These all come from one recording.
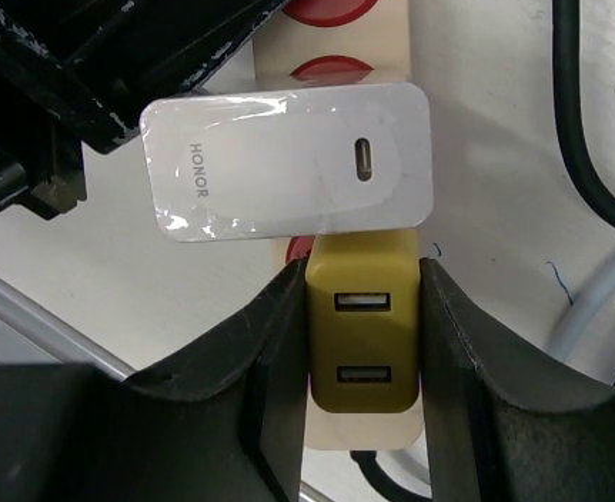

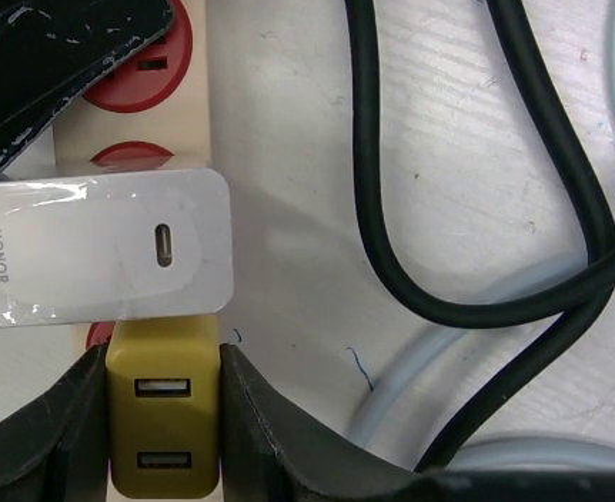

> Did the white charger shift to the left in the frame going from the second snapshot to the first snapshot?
No
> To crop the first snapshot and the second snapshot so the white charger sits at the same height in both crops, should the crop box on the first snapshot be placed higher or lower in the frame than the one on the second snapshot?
Higher
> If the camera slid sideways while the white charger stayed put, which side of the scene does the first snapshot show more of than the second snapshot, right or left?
Left
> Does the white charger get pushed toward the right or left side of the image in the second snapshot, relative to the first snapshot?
Left
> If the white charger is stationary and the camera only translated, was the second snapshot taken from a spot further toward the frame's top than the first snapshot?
Yes
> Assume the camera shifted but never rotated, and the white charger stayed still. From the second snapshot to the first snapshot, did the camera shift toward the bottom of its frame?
Yes
